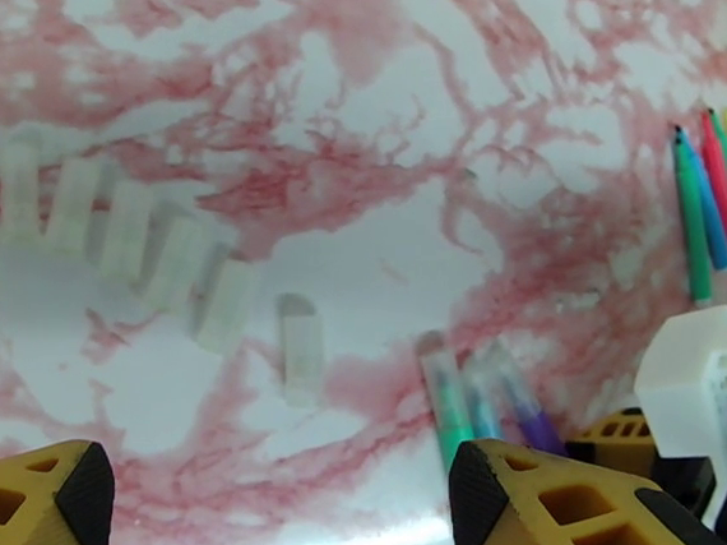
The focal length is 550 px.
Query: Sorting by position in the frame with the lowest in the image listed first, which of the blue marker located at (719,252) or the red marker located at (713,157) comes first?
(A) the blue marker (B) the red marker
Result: (A) the blue marker
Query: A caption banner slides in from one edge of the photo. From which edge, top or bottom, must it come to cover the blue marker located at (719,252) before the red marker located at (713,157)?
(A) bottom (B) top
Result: (A) bottom
